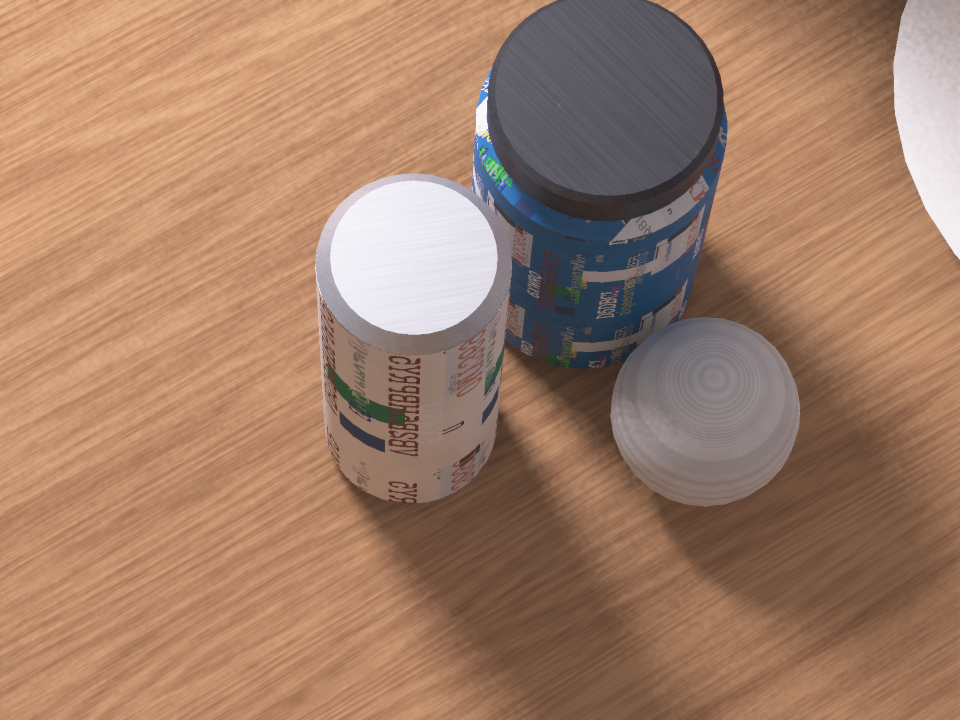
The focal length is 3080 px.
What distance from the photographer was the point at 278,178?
0.982 meters

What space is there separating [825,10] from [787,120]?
0.139 ft

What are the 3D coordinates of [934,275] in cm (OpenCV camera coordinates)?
(14.4, -2.7, 97.6)

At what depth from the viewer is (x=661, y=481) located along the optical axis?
2.998 feet

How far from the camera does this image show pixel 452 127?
3.250 ft

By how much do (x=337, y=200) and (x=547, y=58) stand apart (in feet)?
0.459

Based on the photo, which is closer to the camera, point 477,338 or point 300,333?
point 477,338

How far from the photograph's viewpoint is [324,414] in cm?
92.7

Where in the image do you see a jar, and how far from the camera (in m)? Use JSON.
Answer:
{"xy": [599, 173], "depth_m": 0.848}

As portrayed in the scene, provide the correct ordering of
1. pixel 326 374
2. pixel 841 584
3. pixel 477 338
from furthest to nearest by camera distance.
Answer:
pixel 841 584 > pixel 326 374 > pixel 477 338

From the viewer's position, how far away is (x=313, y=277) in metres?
0.970

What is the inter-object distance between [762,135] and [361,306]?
217 mm

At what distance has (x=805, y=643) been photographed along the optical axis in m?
0.931

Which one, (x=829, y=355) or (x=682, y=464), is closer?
(x=682, y=464)

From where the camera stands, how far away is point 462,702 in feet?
3.025

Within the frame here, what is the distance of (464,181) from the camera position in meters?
0.984

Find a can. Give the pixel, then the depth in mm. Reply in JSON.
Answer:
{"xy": [412, 335], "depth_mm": 820}

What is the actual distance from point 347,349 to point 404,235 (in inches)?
1.39

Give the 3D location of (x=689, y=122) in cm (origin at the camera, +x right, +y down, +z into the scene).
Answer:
(5.8, -6.6, 85.4)
